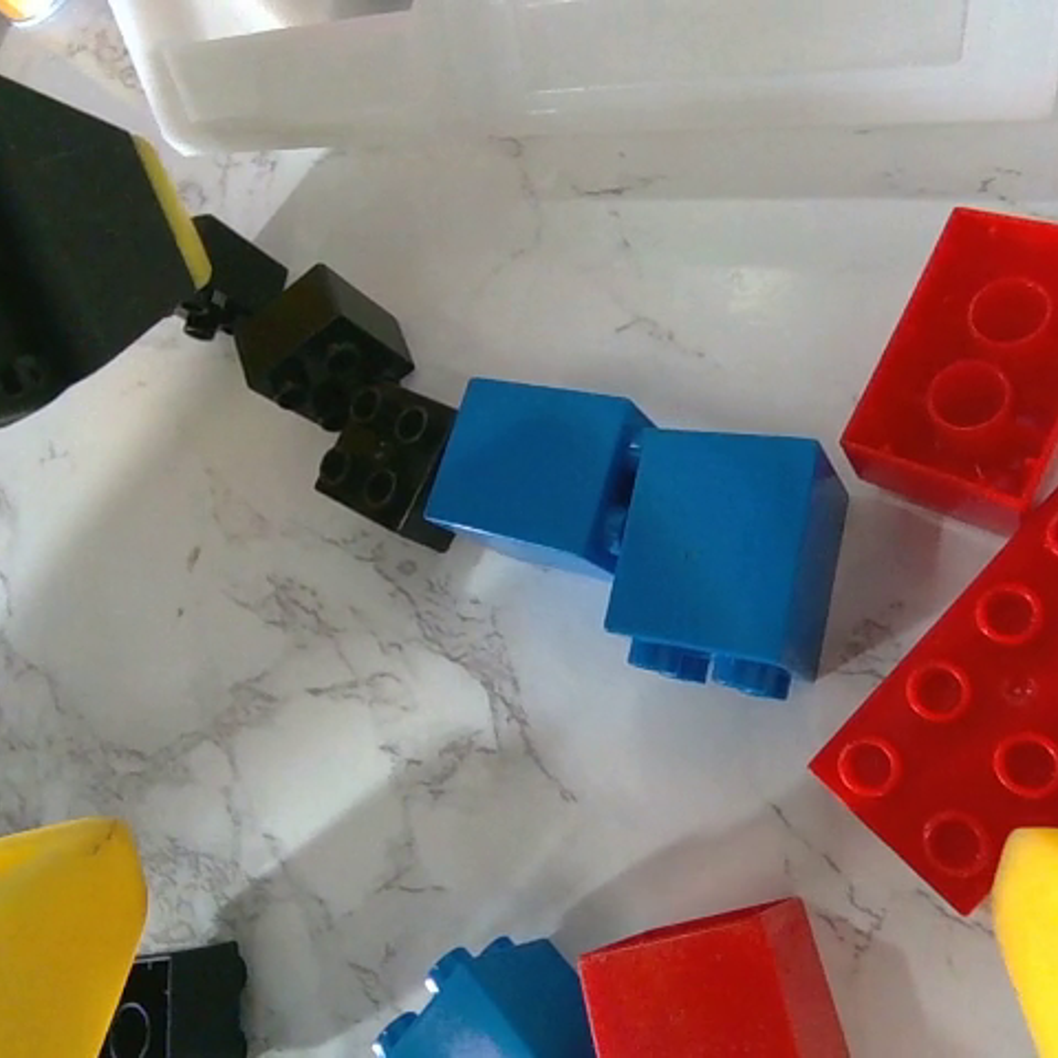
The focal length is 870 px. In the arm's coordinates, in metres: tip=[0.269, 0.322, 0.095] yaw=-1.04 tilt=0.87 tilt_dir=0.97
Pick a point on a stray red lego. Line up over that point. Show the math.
Stray red lego: at (728, 986)
Where the gripper would land: (768, 858)
Offset right in the picture ≈ 0.001 m
Offset up in the picture ≈ -0.017 m
Picture right, in the arm's axes = (cos(yaw), sin(yaw)) = (cos(-1.04), sin(-1.04)) = (0.506, -0.862)
Picture up, in the arm's axes = (-sin(yaw), cos(yaw)) = (0.862, 0.506)
Move = offset right × picture right + offset up × picture up = 0.001 × (0.506, -0.862) + (-0.017) × (0.862, 0.506) = (-0.014, -0.009) m
New position = tip + move = (0.269, 0.322) + (-0.014, -0.009) = (0.255, 0.313) m
Length of the move = √((-0.014)² + (-0.009)²) = 0.017 m
Already lined up (within 0.02 m)? 0.017 < 0.02, so yes
